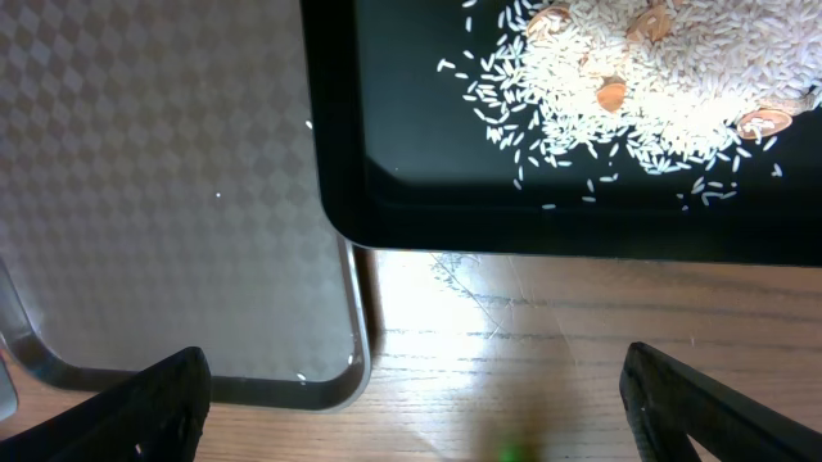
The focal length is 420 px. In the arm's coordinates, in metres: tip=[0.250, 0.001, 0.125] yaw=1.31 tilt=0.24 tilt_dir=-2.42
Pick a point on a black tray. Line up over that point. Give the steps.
Black tray: at (418, 191)
Where the gripper would land: (456, 230)
Gap right in the picture ≈ -0.023 m
Gap up in the picture ≈ 0.015 m
Picture right, in the arm's axes = (cos(yaw), sin(yaw)) = (cos(1.31), sin(1.31)) = (0.258, 0.966)
Picture up, in the arm's axes = (-sin(yaw), cos(yaw)) = (-0.966, 0.258)
Move = gap right × picture right + gap up × picture up = -0.023 × (0.258, 0.966) + 0.015 × (-0.966, 0.258) = (-0.020, -0.018) m
New position = tip + move = (0.250, 0.001) + (-0.020, -0.018) = (0.230, -0.017) m
Distance to move = √((-0.020)² + (-0.018)²) = 0.027 m
Lined up before the move (within 0.02 m)? 0.027 ≥ 0.02, so no
